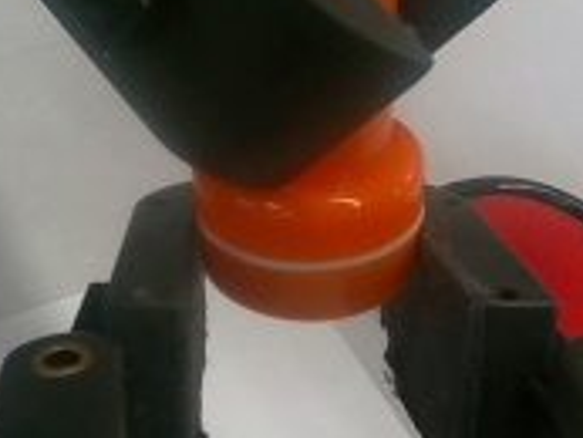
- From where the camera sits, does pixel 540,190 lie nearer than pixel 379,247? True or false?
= false
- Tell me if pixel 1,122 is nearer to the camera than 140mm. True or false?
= false
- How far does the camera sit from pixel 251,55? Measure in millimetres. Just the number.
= 60
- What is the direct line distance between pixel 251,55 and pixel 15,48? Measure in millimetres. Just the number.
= 202
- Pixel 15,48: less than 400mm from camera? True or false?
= true
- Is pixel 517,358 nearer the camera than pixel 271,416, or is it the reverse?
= pixel 517,358
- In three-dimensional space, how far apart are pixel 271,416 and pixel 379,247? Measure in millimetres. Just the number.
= 103
